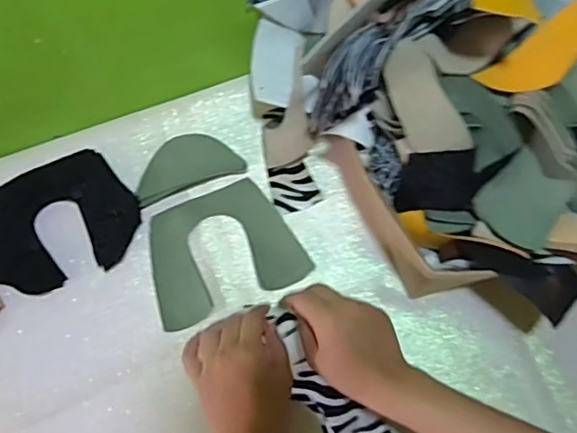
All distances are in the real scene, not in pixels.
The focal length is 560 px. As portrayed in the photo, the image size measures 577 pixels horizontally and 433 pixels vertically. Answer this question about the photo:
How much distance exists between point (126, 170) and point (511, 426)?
0.46m

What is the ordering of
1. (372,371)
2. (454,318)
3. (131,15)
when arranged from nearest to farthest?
(372,371) < (131,15) < (454,318)

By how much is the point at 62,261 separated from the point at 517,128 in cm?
46.9

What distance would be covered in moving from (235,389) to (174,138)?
0.29m

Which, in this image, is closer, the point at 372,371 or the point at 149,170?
the point at 372,371

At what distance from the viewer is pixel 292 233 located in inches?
23.25

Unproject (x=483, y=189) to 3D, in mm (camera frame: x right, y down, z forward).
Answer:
(172, -24, 489)

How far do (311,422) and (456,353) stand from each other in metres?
0.16

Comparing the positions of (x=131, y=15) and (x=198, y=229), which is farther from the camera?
(x=198, y=229)

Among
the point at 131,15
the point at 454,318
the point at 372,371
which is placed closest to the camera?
the point at 372,371

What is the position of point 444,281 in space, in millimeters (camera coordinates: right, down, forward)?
(136, 57, 484)

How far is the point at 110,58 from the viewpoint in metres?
0.54

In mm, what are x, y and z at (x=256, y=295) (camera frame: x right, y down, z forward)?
(-33, 81, 570)

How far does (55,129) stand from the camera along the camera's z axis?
0.63 metres

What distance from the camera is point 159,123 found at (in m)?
0.65

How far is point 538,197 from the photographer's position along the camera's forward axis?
0.48 metres

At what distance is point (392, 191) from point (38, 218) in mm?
374

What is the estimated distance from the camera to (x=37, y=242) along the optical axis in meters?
0.59

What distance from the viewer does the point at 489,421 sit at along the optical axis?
1.336 ft

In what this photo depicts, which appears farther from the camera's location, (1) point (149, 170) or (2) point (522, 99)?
(1) point (149, 170)

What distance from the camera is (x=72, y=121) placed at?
2.042 feet

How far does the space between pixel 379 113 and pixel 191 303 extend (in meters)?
0.27

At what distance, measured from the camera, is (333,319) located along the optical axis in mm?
453
